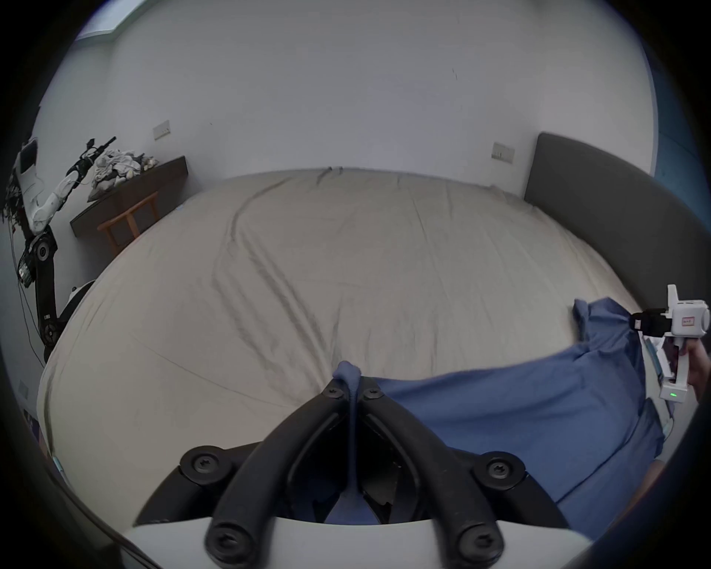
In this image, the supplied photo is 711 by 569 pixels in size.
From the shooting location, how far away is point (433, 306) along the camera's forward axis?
321 mm

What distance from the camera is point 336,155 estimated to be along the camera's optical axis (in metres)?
1.000

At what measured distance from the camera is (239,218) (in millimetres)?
557

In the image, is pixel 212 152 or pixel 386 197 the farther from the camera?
pixel 212 152

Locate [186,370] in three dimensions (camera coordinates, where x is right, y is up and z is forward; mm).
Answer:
(-232, -117, 212)

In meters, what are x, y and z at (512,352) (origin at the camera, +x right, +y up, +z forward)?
(0.237, -0.102, 0.251)

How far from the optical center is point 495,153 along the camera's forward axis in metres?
0.927

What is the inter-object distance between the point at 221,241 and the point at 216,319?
271 millimetres

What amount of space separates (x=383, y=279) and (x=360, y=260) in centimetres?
6.9

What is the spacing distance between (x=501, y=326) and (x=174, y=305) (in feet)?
1.888

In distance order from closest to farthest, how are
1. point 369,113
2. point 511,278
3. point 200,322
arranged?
point 200,322 < point 511,278 < point 369,113

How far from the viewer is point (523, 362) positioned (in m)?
0.237

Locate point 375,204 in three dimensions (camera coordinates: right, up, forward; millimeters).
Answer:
(62, 259, 640)

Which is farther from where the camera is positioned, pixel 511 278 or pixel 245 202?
pixel 245 202

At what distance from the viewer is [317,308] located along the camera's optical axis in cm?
31.2

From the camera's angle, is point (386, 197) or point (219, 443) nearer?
point (219, 443)

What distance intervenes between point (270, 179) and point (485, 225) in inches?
37.46

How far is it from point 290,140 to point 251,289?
1008mm

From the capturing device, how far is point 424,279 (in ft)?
1.212

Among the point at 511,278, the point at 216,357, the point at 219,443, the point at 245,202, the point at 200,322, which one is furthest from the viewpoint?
the point at 245,202

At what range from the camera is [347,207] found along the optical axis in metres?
0.607

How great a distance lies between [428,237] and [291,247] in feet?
1.058

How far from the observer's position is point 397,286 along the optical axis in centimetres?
35.3
